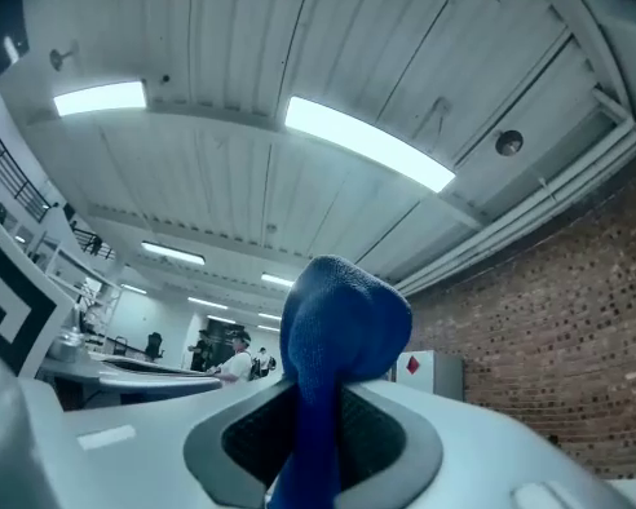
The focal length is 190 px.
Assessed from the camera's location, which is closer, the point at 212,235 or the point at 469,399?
the point at 469,399

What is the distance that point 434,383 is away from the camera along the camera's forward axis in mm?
1293

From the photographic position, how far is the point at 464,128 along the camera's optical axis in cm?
106.7

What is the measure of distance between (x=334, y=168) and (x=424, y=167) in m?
0.75

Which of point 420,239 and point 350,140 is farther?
point 420,239

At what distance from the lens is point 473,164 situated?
4.162 ft

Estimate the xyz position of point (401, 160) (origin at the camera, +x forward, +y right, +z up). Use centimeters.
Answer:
(107.7, 49.4, 57.0)

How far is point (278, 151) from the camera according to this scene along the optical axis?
4.957 ft

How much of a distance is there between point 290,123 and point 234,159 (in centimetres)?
85.4

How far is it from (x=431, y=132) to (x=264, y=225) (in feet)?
6.40

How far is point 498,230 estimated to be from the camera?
53.52 inches

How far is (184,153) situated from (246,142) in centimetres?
66.8

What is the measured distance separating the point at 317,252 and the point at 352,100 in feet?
6.34

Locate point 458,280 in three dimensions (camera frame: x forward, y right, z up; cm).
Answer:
(198.7, 164.9, -28.2)

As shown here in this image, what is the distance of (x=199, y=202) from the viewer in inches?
83.07

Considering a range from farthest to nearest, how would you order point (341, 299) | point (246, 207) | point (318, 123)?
point (246, 207) → point (318, 123) → point (341, 299)

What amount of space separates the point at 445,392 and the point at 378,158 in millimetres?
1948

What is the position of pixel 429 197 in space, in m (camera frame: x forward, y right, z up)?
(1.439, 0.897, 0.480)

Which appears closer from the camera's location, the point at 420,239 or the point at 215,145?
the point at 215,145

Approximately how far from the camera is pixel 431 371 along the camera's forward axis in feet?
4.45

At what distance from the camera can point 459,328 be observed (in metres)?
1.75

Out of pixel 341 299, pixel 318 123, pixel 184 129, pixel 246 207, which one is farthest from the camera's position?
pixel 246 207

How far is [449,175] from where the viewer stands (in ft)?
3.53
